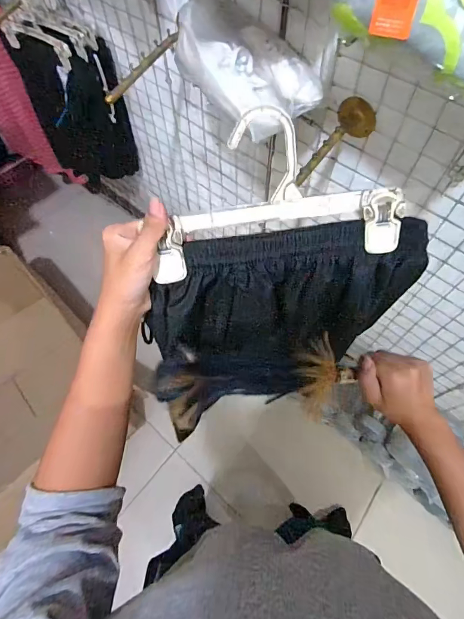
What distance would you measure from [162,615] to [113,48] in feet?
3.724

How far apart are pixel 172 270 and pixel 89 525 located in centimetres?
22.1

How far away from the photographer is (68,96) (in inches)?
38.31

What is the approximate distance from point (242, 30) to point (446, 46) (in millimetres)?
356

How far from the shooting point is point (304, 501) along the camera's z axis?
4.219 ft

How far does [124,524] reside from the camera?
1.204 m

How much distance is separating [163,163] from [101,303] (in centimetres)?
99.4

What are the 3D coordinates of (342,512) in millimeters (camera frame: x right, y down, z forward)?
(354, 611, 1199)

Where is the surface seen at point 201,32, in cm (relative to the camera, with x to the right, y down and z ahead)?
(-4.7, -43.3, 50.6)

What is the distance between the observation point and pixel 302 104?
20.75 inches

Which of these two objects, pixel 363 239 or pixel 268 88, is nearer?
pixel 363 239

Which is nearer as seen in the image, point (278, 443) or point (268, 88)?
point (268, 88)

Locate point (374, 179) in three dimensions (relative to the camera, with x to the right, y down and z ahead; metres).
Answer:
(0.290, -0.268, 0.675)

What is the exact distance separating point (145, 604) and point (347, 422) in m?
1.092

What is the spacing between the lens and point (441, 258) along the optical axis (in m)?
0.707

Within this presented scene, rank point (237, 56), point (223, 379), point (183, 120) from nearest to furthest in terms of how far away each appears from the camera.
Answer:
point (223, 379), point (237, 56), point (183, 120)

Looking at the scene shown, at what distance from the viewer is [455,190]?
1.884ft

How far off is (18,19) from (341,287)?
112.2cm

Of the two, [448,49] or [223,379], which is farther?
[223,379]

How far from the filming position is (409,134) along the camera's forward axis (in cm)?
55.1

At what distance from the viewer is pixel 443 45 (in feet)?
0.950

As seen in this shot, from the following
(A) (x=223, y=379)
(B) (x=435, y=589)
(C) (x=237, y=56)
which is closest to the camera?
(A) (x=223, y=379)

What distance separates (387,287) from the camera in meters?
0.377
